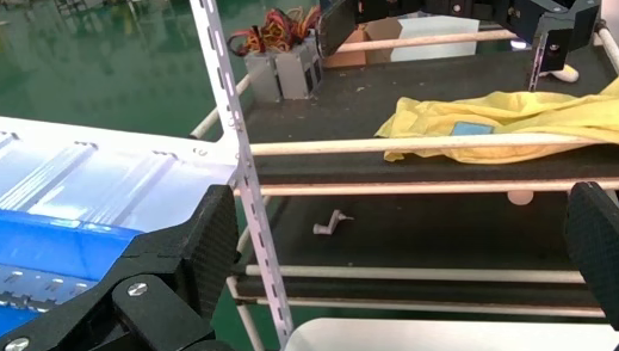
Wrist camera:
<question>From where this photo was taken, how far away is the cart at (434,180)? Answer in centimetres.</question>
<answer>113.1 centimetres</answer>
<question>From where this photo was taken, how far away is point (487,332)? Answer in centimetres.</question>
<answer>75.4 centimetres</answer>
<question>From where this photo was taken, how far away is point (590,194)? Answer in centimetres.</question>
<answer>13.4 centimetres</answer>
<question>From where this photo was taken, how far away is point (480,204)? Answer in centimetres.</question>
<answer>155.7 centimetres</answer>
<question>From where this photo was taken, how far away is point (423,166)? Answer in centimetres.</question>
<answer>114.1 centimetres</answer>
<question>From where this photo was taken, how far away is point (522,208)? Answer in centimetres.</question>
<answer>150.5 centimetres</answer>
